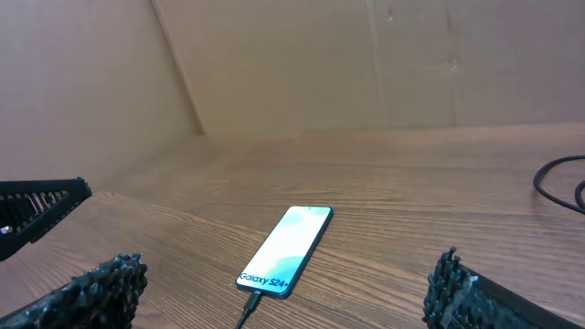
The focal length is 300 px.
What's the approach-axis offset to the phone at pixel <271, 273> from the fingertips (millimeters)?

195mm

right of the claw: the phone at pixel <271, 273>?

nope

